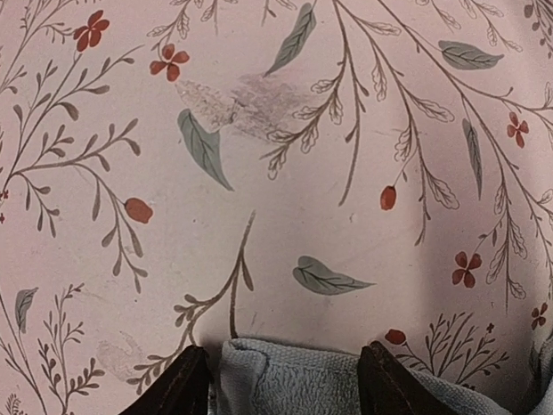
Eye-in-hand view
the spot at (438, 307) depth: 3.7in
the spot at (107, 77) depth estimate: 3.8in
sensor-to-spot at (318, 271) distance: 3.8in
estimated 3D distance, the spot at (107, 77) to the spot at (319, 119): 3.2in
real distance the spot at (318, 271) to the spot at (71, 313): 3.8in
sensor-to-spot at (190, 294) distance: 3.8in
